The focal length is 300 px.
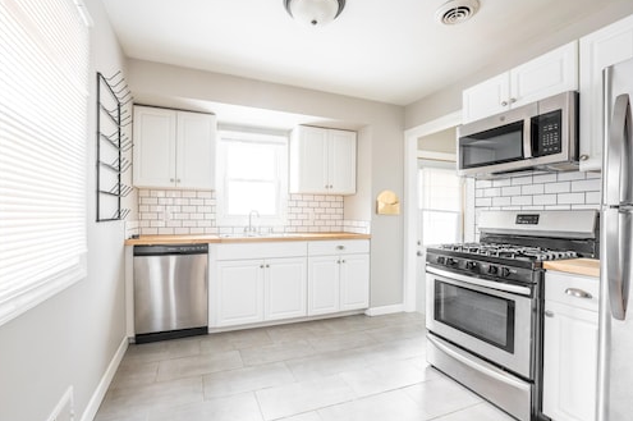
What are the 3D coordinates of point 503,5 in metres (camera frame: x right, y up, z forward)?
(1.20, 1.33, 2.06)

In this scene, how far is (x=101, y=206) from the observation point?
187 centimetres

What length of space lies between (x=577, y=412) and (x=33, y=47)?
9.48 ft

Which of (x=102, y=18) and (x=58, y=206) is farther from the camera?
(x=102, y=18)

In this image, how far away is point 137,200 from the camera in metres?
3.10

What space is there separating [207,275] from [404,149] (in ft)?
8.91

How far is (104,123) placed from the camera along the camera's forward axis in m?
1.96

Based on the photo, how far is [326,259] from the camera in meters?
3.36

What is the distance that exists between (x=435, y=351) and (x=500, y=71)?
7.90ft

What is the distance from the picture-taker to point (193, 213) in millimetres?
3389

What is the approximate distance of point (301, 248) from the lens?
324 cm

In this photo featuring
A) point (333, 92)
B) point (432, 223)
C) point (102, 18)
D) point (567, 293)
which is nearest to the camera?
point (567, 293)

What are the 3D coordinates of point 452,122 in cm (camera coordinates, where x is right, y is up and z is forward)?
(140, 92, 326)

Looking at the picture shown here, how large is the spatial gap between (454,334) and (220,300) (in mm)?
2039

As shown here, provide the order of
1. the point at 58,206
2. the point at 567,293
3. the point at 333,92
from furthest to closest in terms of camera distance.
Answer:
the point at 333,92
the point at 567,293
the point at 58,206

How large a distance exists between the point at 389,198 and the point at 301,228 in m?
1.15

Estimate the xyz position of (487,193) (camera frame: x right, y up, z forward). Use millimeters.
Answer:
(1527, 150, 2819)

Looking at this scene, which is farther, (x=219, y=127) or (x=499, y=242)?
(x=219, y=127)

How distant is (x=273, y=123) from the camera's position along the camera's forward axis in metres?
3.57

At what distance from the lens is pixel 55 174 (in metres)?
1.25

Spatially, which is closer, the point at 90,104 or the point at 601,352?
the point at 601,352

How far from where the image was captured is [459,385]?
2.16 meters

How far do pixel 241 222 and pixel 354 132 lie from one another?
71.0 inches
